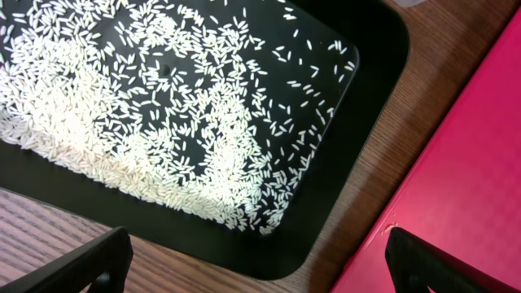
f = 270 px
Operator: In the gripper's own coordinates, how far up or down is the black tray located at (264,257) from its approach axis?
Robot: down: 8.0 centimeters
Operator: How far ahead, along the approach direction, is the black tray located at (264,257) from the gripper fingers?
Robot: 6.3 centimeters
